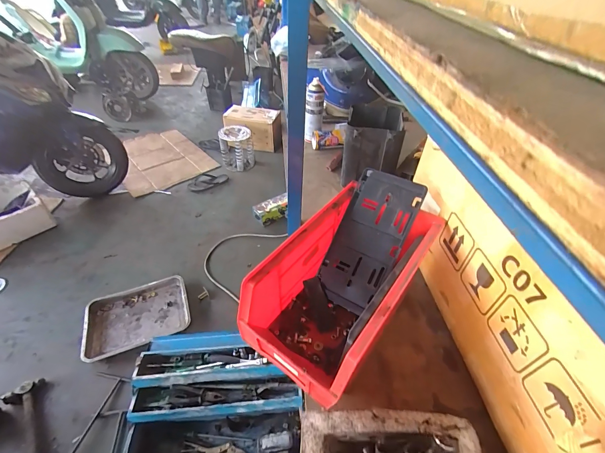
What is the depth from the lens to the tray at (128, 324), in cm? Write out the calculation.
Edge pixels: (82, 335), (188, 304)
Actual span across the line of sight ≈ 46.9 cm
Apparent span = √((188 - 82)² + (335 - 304)²) = 110 px
Focal length ≈ 300 px
Distance = focal length · actual span / apparent span = 300 · 46.9 / 110 = 127.9 cm
